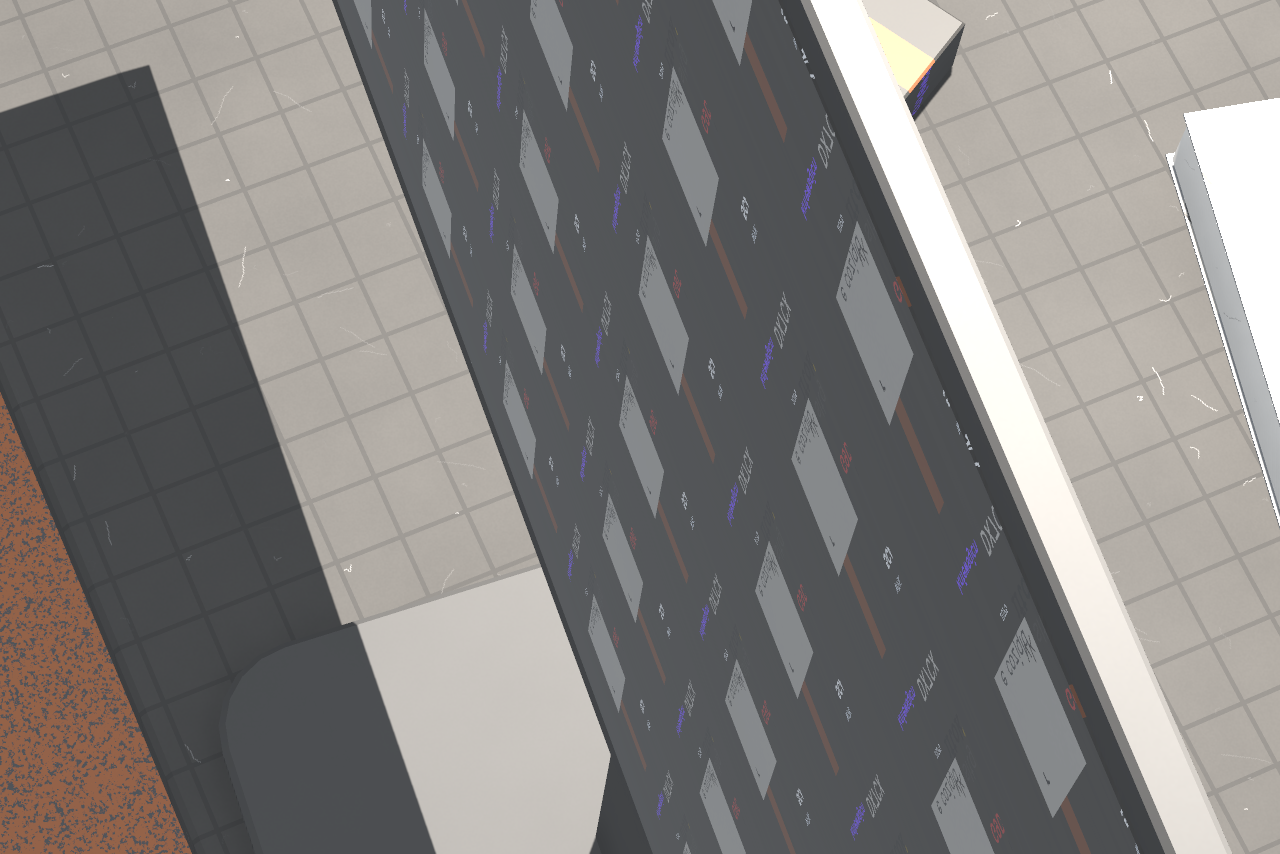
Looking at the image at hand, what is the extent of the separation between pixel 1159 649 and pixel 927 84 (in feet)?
0.62

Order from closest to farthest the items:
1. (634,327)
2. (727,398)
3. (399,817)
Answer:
(727,398), (634,327), (399,817)

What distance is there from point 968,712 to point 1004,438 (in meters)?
0.06

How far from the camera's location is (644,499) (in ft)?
2.23

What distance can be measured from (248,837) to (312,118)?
228 mm

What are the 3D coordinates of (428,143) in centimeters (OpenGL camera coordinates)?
(-5.0, 6.7, -80.8)

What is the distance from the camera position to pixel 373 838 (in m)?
0.95

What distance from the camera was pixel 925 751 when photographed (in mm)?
521

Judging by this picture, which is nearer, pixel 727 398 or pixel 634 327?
pixel 727 398

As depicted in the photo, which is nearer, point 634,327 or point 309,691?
point 634,327

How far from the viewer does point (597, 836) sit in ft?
3.10

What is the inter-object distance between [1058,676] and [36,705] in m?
1.32

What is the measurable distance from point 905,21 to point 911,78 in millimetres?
20

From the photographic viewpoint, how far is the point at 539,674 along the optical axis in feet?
3.17

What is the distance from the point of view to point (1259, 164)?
1028 mm

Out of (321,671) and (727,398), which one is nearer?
(727,398)

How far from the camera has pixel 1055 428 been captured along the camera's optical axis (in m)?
1.02

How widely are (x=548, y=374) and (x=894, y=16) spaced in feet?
1.09

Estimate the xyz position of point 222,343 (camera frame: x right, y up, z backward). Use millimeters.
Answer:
(-124, 25, -1012)

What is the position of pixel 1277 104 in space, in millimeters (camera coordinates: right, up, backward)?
(194, 98, -1036)

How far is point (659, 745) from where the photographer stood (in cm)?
74.7

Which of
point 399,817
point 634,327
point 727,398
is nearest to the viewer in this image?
point 727,398

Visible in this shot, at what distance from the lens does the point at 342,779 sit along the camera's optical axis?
952mm
